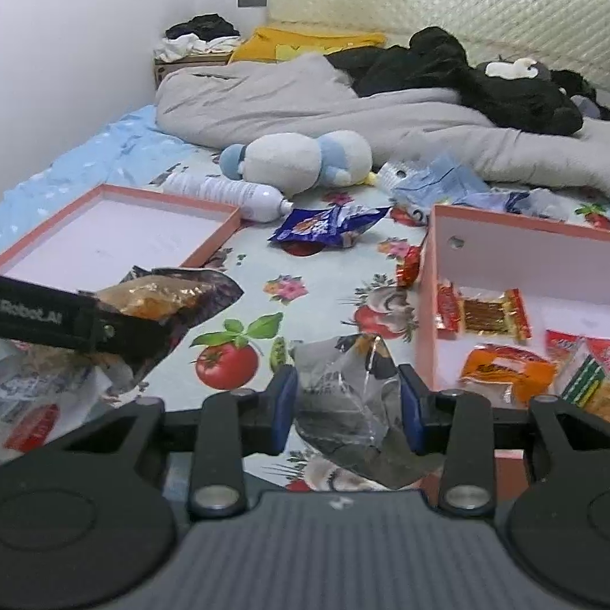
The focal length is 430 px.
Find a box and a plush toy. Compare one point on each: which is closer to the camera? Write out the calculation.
Box: at (581, 280), depth ≈ 53.0 cm
Plush toy: at (293, 163), depth ≈ 67.0 cm
Depths: 53.0 < 67.0
Closer: box
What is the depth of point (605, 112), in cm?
129.1
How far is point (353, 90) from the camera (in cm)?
111.5
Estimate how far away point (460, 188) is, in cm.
71.6
